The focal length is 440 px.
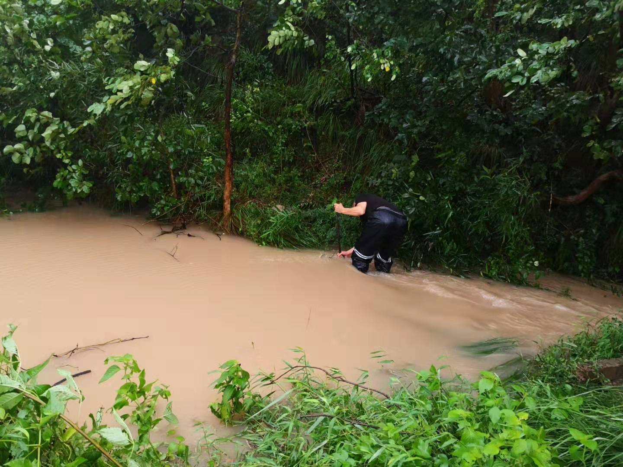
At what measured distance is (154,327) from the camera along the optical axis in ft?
11.0

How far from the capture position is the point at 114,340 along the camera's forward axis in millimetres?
3115

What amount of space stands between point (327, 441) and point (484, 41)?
4.21 metres

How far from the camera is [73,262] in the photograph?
4422 millimetres

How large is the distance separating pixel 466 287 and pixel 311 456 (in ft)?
10.7

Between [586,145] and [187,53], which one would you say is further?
[187,53]

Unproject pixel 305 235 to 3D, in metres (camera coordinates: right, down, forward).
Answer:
(-0.07, 0.02, 5.63)

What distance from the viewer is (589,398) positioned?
242 cm

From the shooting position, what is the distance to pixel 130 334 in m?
3.21

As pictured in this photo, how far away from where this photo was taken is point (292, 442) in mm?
2213

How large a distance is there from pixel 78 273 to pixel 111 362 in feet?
5.51

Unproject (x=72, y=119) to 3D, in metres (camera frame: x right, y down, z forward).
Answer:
(-2.98, -1.42, 5.55)

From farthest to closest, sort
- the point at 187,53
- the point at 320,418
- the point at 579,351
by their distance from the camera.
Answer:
the point at 187,53
the point at 579,351
the point at 320,418

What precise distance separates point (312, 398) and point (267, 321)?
114 cm

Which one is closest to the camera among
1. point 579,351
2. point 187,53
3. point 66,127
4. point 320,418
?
point 320,418

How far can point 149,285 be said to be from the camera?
13.4 feet

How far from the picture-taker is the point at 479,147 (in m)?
5.47

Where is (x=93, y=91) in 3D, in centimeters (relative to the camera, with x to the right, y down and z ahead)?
(-266, -173, 542)

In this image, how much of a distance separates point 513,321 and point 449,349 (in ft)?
3.27

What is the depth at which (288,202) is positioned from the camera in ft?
19.8

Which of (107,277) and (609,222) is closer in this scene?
(107,277)

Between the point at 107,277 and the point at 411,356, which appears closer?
the point at 411,356

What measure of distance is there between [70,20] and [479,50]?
4.62m
